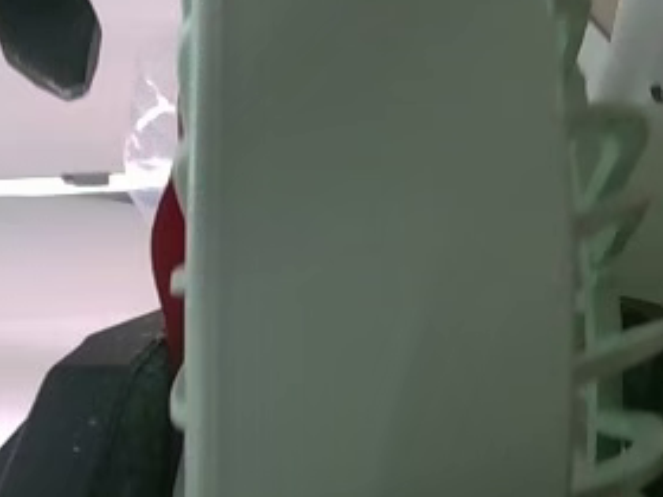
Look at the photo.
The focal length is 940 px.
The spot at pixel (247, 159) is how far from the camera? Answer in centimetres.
6 cm
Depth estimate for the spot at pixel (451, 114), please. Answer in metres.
0.06 m
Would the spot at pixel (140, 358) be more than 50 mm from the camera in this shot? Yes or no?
Yes
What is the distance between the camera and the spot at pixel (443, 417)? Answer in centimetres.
6 cm
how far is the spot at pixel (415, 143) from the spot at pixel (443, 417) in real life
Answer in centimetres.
2 cm
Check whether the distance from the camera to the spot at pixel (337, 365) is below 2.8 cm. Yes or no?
No
